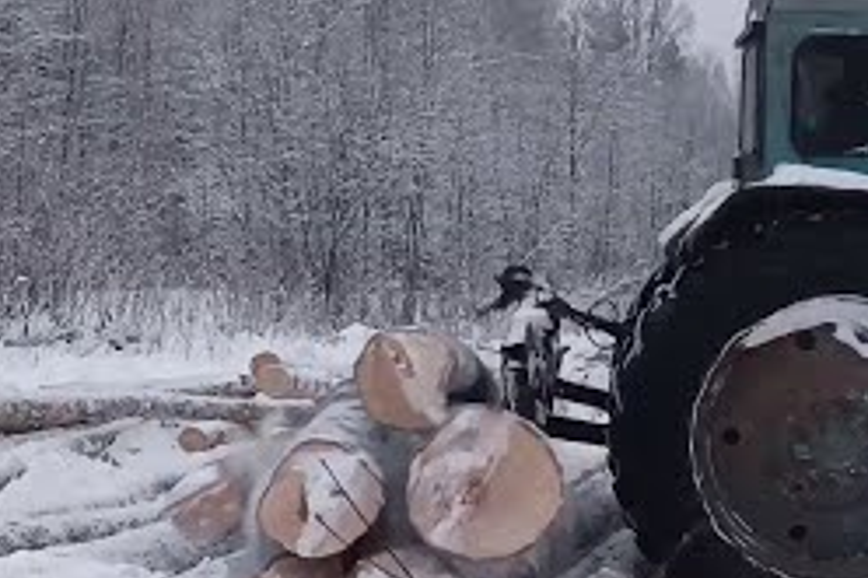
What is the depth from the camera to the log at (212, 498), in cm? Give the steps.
Edge pixels: (178, 534), (243, 477)
Real size across the view ≈ 29.0 cm
Size in pixels = √((243 − 178)² + (534 − 477)²) = 86 px
Focal length ≈ 1460 px
Distance = focal length × real size / size in pixels = 1460 × 29.0 / 86 = 492.3 cm
